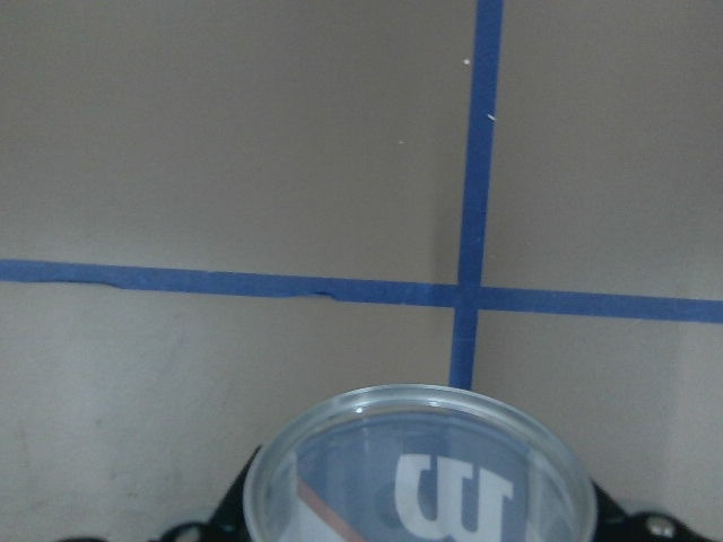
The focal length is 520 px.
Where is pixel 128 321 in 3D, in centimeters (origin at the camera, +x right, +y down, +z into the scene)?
(-10.2, 2.3, 22.2)

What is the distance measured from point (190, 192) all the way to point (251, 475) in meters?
0.120

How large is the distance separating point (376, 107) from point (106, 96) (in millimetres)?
105

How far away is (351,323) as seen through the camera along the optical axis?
0.724ft

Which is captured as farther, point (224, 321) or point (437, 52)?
point (224, 321)

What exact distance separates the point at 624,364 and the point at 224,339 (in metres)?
0.171

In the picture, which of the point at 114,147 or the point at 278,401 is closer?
the point at 114,147

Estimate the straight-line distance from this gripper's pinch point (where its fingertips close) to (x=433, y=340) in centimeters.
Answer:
7.1

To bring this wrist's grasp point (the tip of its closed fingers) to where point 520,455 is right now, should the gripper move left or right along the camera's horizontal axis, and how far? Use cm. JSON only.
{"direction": "right", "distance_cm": 3.4}

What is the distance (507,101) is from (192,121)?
12.3 cm

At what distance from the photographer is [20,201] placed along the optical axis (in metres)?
0.212

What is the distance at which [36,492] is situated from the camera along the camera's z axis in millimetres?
239

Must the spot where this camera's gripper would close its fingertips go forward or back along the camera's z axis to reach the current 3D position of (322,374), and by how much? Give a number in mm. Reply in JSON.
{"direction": "forward", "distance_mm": 66}

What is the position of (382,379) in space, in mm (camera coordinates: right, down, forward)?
(6, 49, 226)

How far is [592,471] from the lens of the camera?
23.3cm

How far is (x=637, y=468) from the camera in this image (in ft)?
0.762

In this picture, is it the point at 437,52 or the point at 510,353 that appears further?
the point at 510,353

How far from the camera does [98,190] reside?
21.0cm

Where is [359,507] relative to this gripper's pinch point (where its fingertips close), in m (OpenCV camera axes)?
(-0.014, 0.023, 0.021)

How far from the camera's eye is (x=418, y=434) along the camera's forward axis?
0.532 feet

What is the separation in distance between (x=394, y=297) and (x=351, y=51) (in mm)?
98

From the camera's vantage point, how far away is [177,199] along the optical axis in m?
0.211

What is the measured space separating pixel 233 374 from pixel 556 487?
137mm

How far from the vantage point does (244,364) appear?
0.738 feet

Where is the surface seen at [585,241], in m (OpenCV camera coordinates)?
(0.088, -0.011, 0.212)
